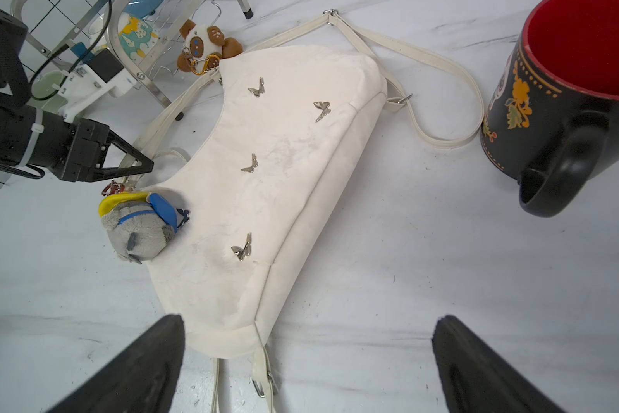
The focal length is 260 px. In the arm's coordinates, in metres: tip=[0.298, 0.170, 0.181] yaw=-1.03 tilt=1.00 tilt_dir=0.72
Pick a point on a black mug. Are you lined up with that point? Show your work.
Black mug: pixel (581, 30)
Where the gripper would land, going straight down: (360, 334)
Offset right in the picture ≈ 0.191 m
Offset up in the picture ≈ 0.185 m
Picture right, in the arm's axes = (cos(yaw), sin(yaw)) = (cos(-1.03), sin(-1.03)) = (0.515, -0.857)
Picture up, in the arm's axes = (-sin(yaw), cos(yaw)) = (0.857, 0.515)
Move = offset right × picture right + offset up × picture up = 0.191 × (0.515, -0.857) + 0.185 × (0.857, 0.515) = (0.257, -0.068) m
Goal = tip + move = (0.298, 0.170) + (0.257, -0.068) = (0.555, 0.102) m
Distance to move = √(0.257² + (-0.068)²) = 0.266 m
Lined up (within 0.02 m)? 0.266 ≥ 0.02, so no
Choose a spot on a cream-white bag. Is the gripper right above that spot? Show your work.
Cream-white bag: pixel (258, 187)
Where the gripper would land, going straight down: (360, 334)
Offset right in the picture ≈ -0.092 m
Offset up in the picture ≈ 0.126 m
Picture right, in the arm's axes = (cos(yaw), sin(yaw)) = (cos(-1.03), sin(-1.03)) = (0.515, -0.857)
Picture up, in the arm's axes = (-sin(yaw), cos(yaw)) = (0.857, 0.515)
Move = offset right × picture right + offset up × picture up = -0.092 × (0.515, -0.857) + 0.126 × (0.857, 0.515) = (0.061, 0.144) m
Goal = tip + move = (0.298, 0.170) + (0.061, 0.144) = (0.359, 0.314) m
Distance to move = √(0.061² + 0.144²) = 0.156 m
Lined up (within 0.02 m)? 0.156 ≥ 0.02, so no
